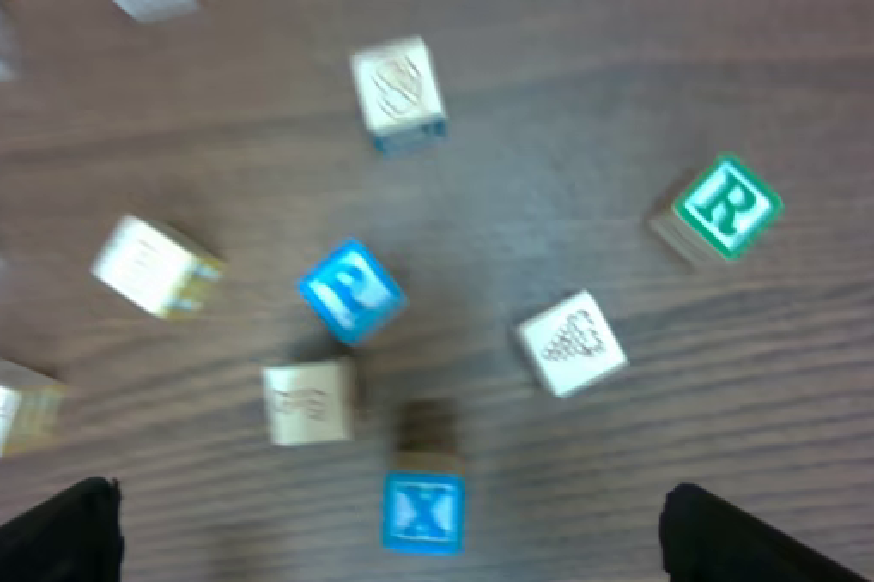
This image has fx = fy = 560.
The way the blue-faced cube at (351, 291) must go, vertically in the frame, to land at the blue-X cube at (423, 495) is down.
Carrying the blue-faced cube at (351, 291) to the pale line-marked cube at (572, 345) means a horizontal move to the right in the frame.
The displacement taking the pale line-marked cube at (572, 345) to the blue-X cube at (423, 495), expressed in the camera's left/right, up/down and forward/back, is 6 cm to the left, 6 cm down and 0 cm forward.
